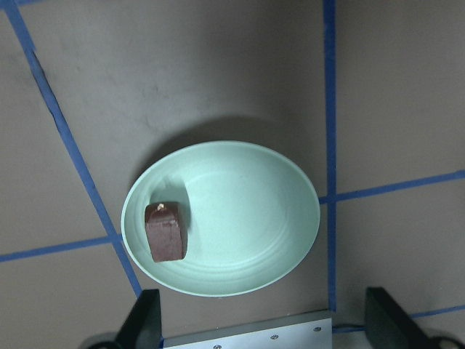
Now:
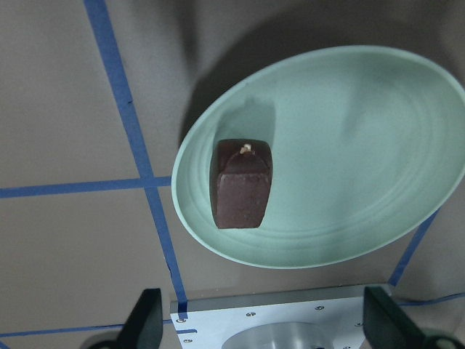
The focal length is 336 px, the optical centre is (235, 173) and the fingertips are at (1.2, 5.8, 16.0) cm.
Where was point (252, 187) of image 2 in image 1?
[168, 230]
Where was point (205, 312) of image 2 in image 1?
[179, 346]
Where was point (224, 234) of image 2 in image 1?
[172, 272]
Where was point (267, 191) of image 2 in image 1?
[180, 233]
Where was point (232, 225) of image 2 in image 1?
[164, 259]
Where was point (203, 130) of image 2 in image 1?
[139, 198]
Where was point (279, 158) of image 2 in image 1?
[196, 213]
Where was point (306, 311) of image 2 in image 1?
[264, 341]
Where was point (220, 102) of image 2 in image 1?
[141, 179]
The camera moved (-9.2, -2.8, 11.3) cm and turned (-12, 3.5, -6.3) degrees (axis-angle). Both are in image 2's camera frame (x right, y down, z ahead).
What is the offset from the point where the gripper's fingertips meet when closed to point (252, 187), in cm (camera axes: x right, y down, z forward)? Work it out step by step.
Match in image 1: (168, 230)
Lens distortion: small
Corrected for the turn = (168, 230) rotated by (12, -3.5, 6.3) degrees = (145, 151)
Parallax in x = 145 - 252 = -107 px
Pixels from centre = 145 - 235 = -90 px
Depth = (focal length × move right - pixels from centre × move ahead) / parallax = (336 × (-9.2) - (-90) × 11.3) / (-107) = (-3091.2 - (-1017)) / (-107) = -2074.2 / (-107) = 19.4 cm
Right of the camera = (x - centre x) × depth / focal length = (252 - 235) × 19.4 / 336 = 1.0 cm
Down from the camera = (y - centre y) × depth / focal length = (187 - 173) × 19.4 / 336 = 0.8 cm
Offset = (right, down, depth) - fingertips = (1.0, 0.8, 19.4) - (1.2, 5.8, 16.0) = (-0.2, -5.0, 3.4) cm
Between the fingers? no
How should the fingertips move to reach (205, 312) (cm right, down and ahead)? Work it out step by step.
Match in image 1: (179, 346)
Lens distortion: small
Corrected for the turn = (179, 346) rotated by (12, -3.5, 6.3) degrees = (149, 259)
Parallax in x = 149 - 205 = -56 px
Pixels from centre = 149 - 235 = -86 px
Depth = (focal length × move right - pixels from centre × move ahead) / parallax = (336 × (-9.2) - (-86) × 11.3) / (-56) = (-3091.2 - (-971.8)) / (-56) = -2119.4 / (-56) = 37.8 cm
Right of the camera = (x - centre x) × depth / focal length = (205 - 235) × 37.8 / 336 = -3.4 cm
Down from the camera = (y - centre y) × depth / focal length = (312 - 173) × 37.8 / 336 = 15.6 cm
Offset = (right, down, depth) - fingertips = (-3.4, 15.6, 37.8) - (1.2, 5.8, 16.0) = (-4.6, 9.8, 21.8) cm
Between the fingers? no
